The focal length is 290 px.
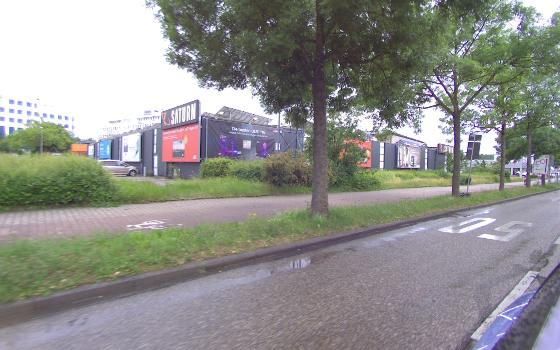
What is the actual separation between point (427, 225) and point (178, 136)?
21170 mm

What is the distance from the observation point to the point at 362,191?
1716 cm

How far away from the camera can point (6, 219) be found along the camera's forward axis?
6.71 metres

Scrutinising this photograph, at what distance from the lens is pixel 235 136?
23743mm

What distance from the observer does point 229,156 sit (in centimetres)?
2346

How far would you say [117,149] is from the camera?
1661 inches

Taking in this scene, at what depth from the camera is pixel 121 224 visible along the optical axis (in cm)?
672

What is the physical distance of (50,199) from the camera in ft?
28.0

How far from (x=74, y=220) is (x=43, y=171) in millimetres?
2947

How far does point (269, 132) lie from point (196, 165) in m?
7.10

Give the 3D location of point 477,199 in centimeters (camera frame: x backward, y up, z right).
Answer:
(-1401, -132, 976)

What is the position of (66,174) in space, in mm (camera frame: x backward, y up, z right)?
(-9020, -88, -6550)

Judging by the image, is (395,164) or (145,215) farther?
(395,164)

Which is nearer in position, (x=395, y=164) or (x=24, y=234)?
(x=24, y=234)

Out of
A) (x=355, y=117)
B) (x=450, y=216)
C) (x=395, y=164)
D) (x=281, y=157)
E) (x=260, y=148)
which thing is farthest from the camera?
(x=395, y=164)

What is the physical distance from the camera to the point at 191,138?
75.3 ft

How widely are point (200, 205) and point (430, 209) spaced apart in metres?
8.17

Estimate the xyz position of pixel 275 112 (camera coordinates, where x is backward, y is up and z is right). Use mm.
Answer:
(-11175, 2199, -47)

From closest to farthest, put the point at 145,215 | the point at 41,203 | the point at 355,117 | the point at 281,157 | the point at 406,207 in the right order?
the point at 145,215
the point at 41,203
the point at 406,207
the point at 281,157
the point at 355,117

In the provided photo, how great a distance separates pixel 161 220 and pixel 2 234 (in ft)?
9.75

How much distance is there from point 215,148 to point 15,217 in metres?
15.9

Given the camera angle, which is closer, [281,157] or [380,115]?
[380,115]

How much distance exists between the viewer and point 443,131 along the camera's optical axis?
76.6 feet
